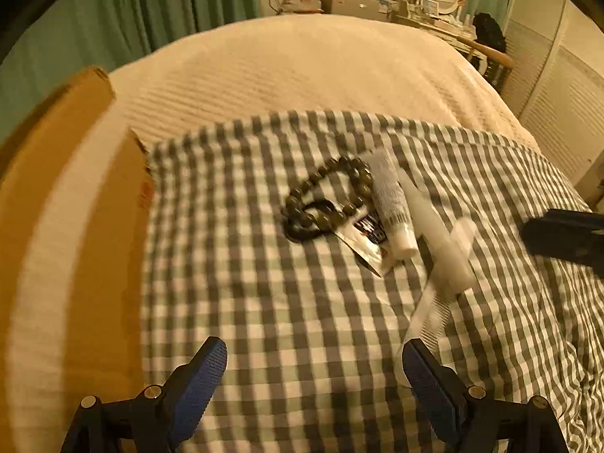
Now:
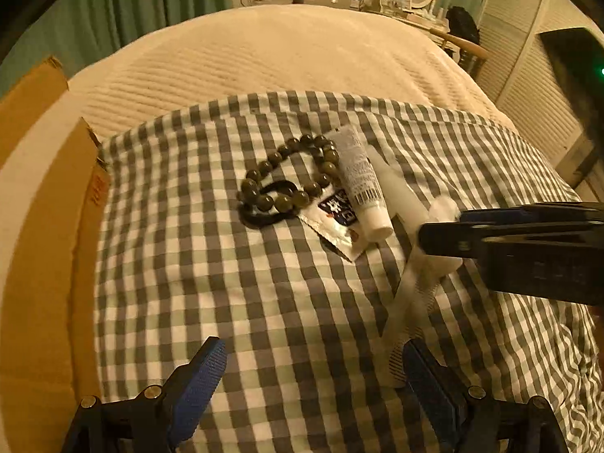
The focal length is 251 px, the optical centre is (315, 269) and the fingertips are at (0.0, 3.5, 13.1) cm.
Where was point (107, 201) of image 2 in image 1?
[153, 205]
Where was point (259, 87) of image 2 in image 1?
[298, 103]
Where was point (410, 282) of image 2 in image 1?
[429, 296]
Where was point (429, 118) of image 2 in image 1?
[456, 140]
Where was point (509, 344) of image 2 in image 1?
[514, 357]
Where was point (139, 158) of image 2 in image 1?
[184, 167]
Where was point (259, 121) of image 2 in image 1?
[299, 139]
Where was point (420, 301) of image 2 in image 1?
[437, 314]
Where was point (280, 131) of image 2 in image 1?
[319, 151]
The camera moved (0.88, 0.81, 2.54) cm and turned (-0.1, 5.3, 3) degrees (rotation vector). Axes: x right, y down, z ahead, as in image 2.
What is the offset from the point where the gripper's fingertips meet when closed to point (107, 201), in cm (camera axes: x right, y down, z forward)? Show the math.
Match in image 1: (153, 205)
Lens distortion: too large to triangulate
Estimated depth ≈ 16.9 cm
Right of the camera ≈ -19.6 cm
Down from the camera ≈ -6.5 cm
From the fingertips = (right, down, depth) − fingertips = (-19.6, -6.5, 16.9) − (0.0, 3.5, 13.1) = (-19.6, -10.0, 3.8) cm
If I closed now, would that point be between the fingertips? no
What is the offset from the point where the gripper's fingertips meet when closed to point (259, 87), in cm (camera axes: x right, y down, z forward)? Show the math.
Match in image 1: (298, 103)
Lens distortion: too large to triangulate
Estimated depth ≈ 20.7 cm
Right of the camera ≈ -5.8 cm
Down from the camera ≈ -19.1 cm
From the fingertips = (right, down, depth) − fingertips = (-5.8, -19.1, 20.7) − (0.0, 3.5, 13.1) = (-5.8, -22.6, 7.6) cm
If I closed now, would that point be between the fingertips? no
